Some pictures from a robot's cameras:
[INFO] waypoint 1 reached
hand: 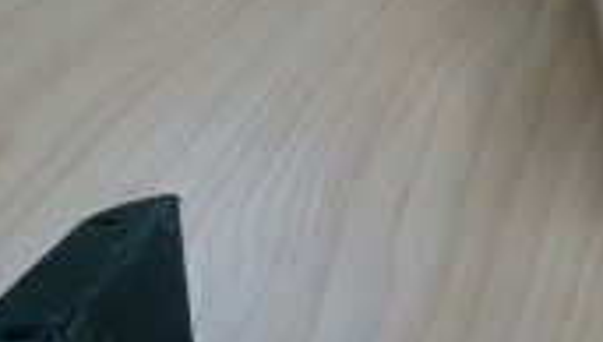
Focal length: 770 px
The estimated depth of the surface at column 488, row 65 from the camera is 256 millimetres.
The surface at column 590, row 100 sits 244 millimetres from the camera.
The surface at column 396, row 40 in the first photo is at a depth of 265 millimetres.
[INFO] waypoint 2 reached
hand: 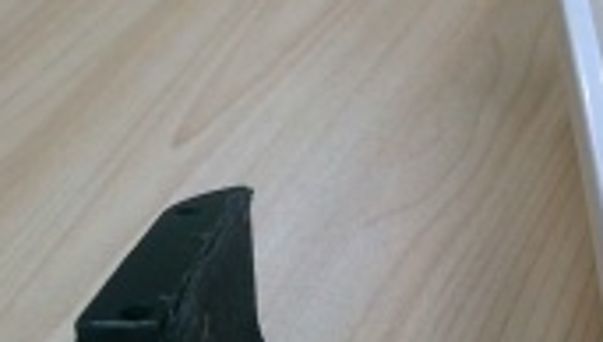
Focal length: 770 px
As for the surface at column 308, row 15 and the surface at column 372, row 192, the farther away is the surface at column 308, row 15.
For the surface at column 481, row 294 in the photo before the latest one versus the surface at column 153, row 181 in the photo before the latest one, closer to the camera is the surface at column 481, row 294 in the photo before the latest one.
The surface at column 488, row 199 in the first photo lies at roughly 217 millimetres from the camera.
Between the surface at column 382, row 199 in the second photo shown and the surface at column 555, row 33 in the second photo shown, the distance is 82 millimetres.
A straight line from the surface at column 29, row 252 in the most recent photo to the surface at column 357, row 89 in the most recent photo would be 106 millimetres long.
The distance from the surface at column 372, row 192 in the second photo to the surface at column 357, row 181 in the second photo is 5 millimetres.
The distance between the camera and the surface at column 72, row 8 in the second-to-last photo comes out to 279 millimetres.
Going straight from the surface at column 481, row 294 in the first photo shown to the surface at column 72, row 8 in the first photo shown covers 173 millimetres.
